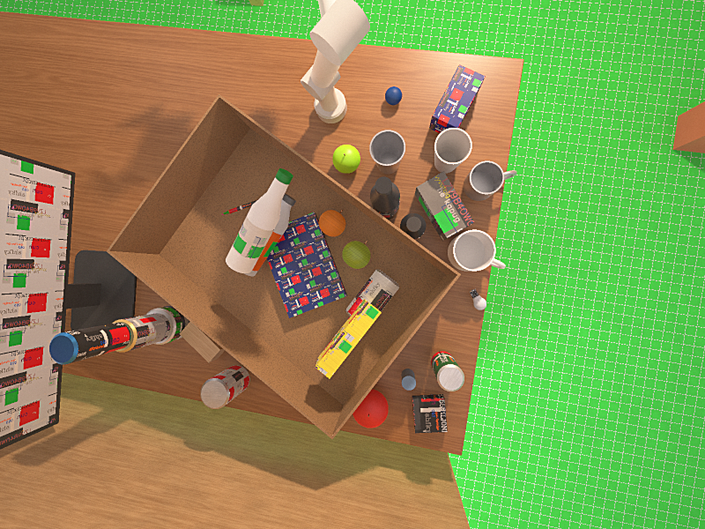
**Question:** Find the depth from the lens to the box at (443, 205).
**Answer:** That's 80.8 centimeters.

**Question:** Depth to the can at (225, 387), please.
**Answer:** 80.4 centimeters, roughly.

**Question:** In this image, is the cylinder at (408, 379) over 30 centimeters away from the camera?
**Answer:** Yes

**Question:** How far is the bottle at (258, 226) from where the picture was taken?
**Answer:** Close to 74.5 centimeters.

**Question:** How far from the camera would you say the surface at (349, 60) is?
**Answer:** Close to 91.2 centimeters.

